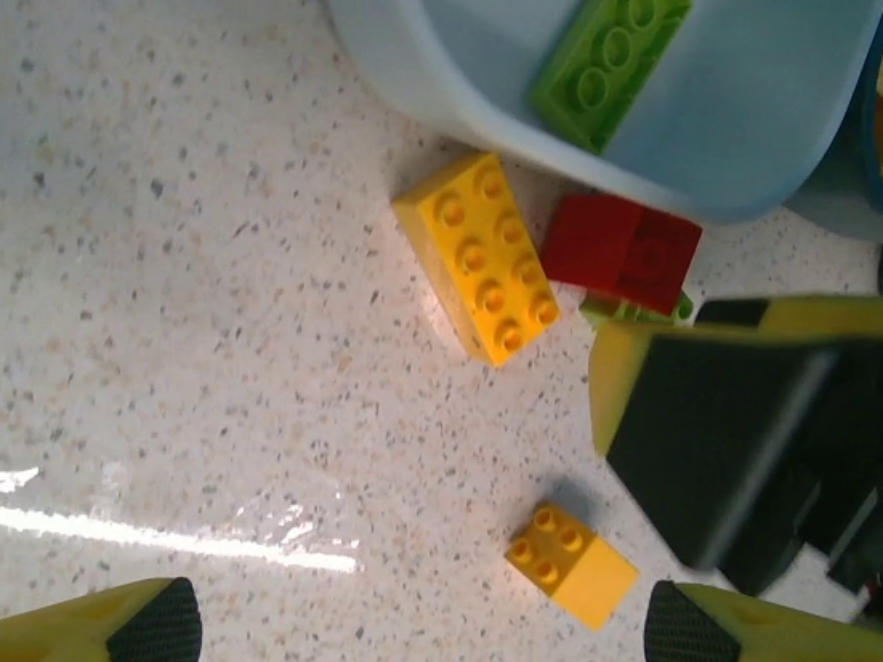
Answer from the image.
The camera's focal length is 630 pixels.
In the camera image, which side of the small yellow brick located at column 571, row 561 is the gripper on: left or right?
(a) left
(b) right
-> (a)
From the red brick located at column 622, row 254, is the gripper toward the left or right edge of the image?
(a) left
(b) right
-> (a)
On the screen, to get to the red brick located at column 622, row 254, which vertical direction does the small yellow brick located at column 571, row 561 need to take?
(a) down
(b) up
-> (b)
